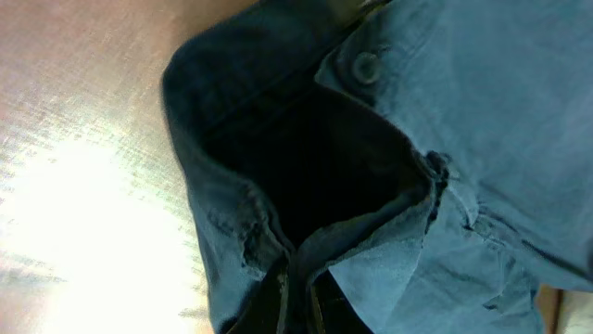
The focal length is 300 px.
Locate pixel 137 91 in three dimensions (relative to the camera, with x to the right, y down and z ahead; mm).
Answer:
(-78, -37, 145)

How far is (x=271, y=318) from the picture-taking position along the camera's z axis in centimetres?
6.3

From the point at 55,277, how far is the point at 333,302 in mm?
164

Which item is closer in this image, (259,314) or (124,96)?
(259,314)

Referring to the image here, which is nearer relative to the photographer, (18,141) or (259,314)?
(259,314)

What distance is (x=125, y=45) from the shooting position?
13.8 cm

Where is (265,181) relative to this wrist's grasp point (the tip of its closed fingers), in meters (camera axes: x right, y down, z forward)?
(-0.019, -0.025, 0.085)

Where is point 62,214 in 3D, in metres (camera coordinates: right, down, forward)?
(-0.118, 0.024, 0.148)

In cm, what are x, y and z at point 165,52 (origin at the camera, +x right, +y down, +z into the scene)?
(-6.5, -5.6, 14.5)

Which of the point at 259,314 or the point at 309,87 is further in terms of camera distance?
the point at 309,87

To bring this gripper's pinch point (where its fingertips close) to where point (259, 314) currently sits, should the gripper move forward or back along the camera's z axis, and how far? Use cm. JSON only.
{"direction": "back", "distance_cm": 3.3}

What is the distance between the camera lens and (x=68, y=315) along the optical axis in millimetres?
163

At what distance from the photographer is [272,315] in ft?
0.210

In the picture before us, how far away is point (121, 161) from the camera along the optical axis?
0.151 meters

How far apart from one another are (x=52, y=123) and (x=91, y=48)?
0.127 ft

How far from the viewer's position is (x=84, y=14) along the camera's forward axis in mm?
130

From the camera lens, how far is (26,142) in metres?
0.135

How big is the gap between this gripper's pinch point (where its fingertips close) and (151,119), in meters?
0.109

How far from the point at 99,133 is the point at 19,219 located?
0.183 ft

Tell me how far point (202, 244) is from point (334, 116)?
0.108 m

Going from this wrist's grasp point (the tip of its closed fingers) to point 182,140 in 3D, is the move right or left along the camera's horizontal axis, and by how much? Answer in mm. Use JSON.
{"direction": "left", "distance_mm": 61}

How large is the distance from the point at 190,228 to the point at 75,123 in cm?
7.8

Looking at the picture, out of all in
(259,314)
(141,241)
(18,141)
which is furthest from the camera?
(141,241)

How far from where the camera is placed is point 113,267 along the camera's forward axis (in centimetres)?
16.5

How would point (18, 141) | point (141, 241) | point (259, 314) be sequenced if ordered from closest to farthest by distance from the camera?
point (259, 314), point (18, 141), point (141, 241)

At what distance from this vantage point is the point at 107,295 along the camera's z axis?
16.8 centimetres

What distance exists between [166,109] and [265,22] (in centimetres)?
6.8
